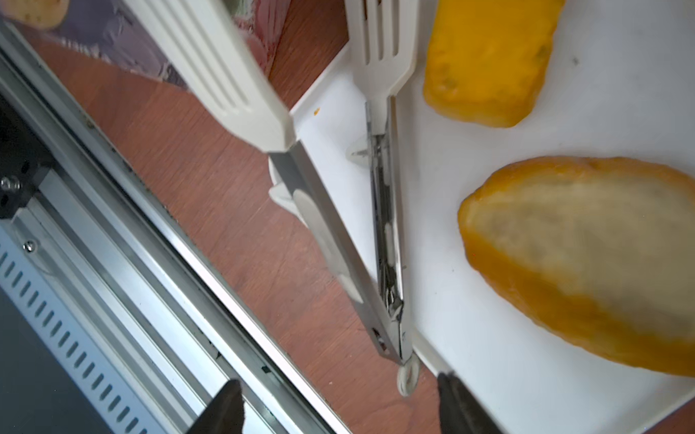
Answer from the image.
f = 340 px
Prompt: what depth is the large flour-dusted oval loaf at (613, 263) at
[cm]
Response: It's roughly 14.8 centimetres from the lens.

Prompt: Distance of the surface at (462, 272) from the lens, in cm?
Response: Approximately 21.7 centimetres.

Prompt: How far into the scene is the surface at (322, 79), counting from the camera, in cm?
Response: Its depth is about 21.8 centimetres.

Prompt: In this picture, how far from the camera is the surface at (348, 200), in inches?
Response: 9.0 inches.

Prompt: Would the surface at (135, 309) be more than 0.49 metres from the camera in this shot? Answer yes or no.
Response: no

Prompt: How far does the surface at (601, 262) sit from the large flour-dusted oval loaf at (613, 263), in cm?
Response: I get 0.4 centimetres.

